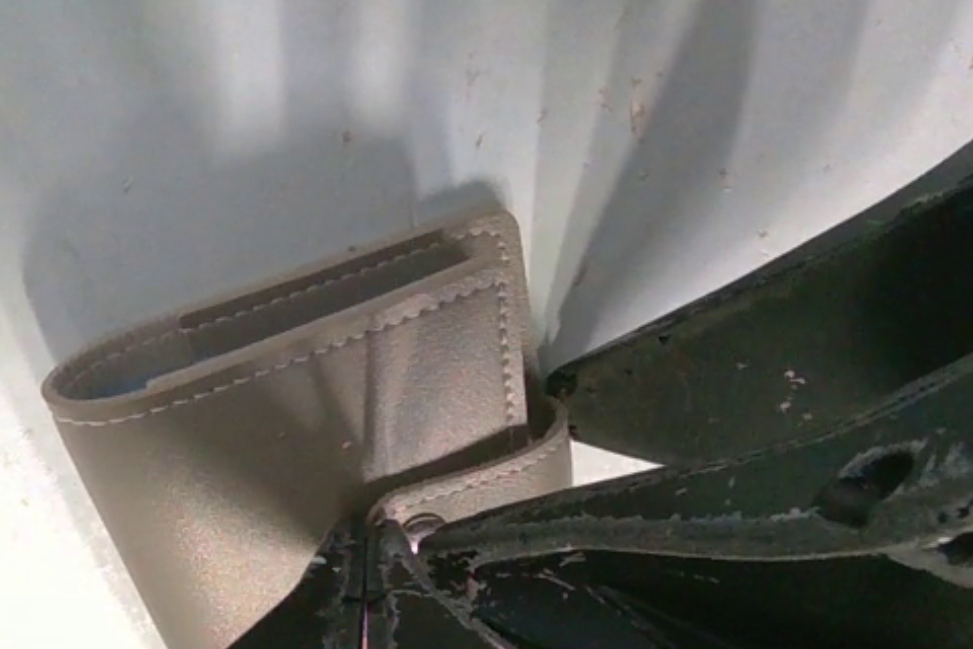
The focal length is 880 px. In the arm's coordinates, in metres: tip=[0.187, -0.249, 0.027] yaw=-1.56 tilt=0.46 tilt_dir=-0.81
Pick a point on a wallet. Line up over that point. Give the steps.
Wallet: at (325, 400)
Spot straight below the gripper: (334, 483)
Error right in the image ≈ -0.005 m
Error up in the image ≈ 0.026 m
Image right, in the arm's axes = (cos(yaw), sin(yaw)) = (cos(-1.56), sin(-1.56)) = (0.011, -1.000)
Image up, in the arm's axes = (-sin(yaw), cos(yaw)) = (1.000, 0.011)
Move = error right * image right + error up * image up = -0.005 * (0.011, -1.000) + 0.026 * (1.000, 0.011) = (0.026, 0.005) m
Target = tip + move = (0.187, -0.249) + (0.026, 0.005) = (0.213, -0.244) m
Length of the move = sqrt(0.026^2 + 0.005^2) = 0.026 m
Lined up before the move (within 0.02 m)? 0.026 >= 0.02, so no
